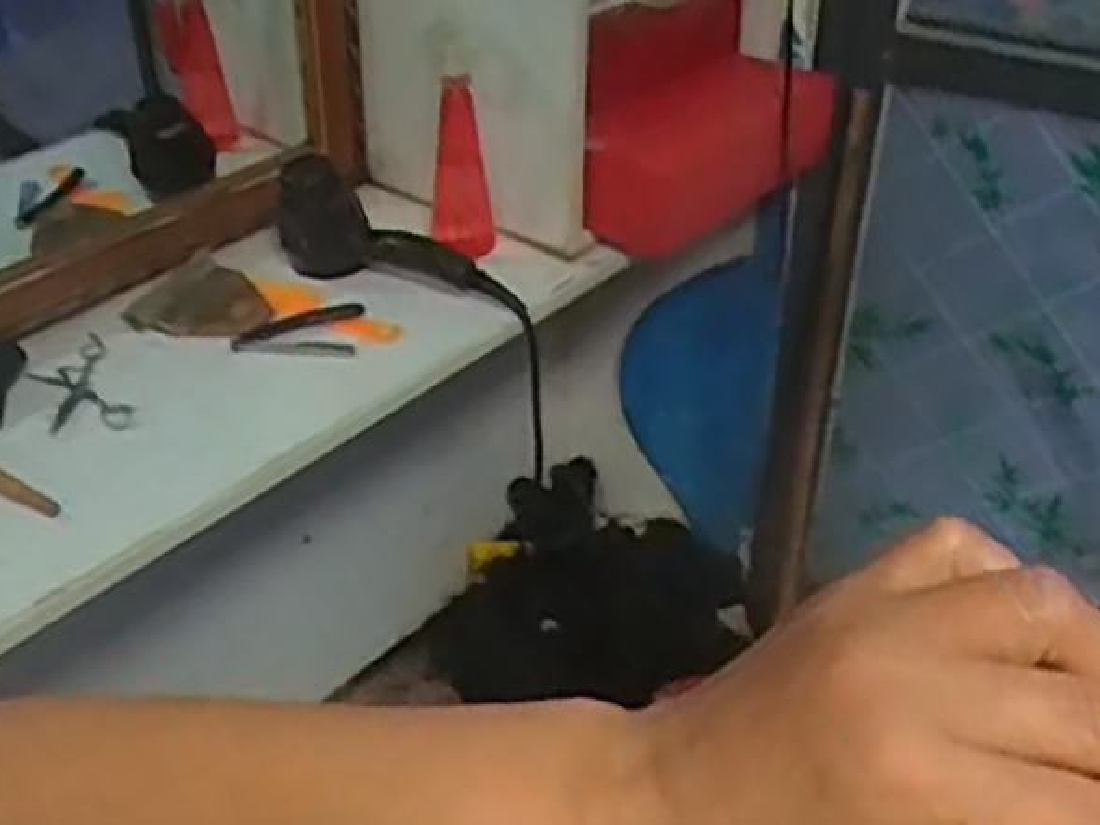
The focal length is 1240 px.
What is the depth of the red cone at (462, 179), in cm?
125.5
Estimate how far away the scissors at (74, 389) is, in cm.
111.3
